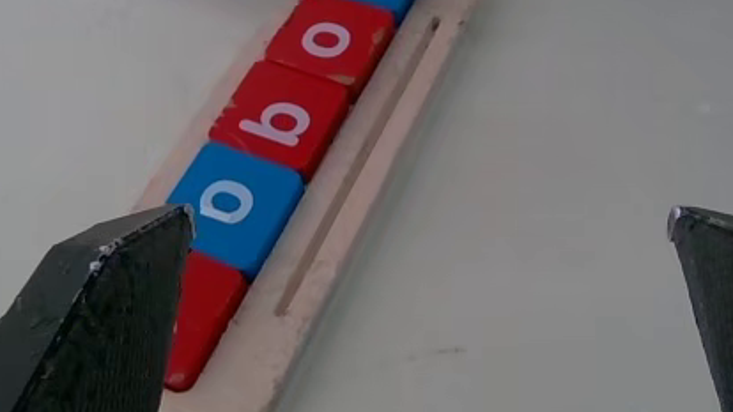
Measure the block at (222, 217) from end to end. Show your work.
Physical span ≈ 2.9 cm
Edges: (204, 253), (255, 157)
Apparent span = √((255 - 204)² + (253 - 157)²) = 109 px
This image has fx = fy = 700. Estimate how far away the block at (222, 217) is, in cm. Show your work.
Distance = focal length × physical span / apparent span = 700 × 2.9 / 109 = 18.6 cm
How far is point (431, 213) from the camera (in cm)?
18.5
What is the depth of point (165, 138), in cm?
20.3
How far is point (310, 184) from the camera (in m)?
0.188
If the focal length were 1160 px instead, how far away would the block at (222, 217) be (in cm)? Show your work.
Distance = focal length × physical span / apparent span = 1160 × 2.9 / 109 = 30.9 cm
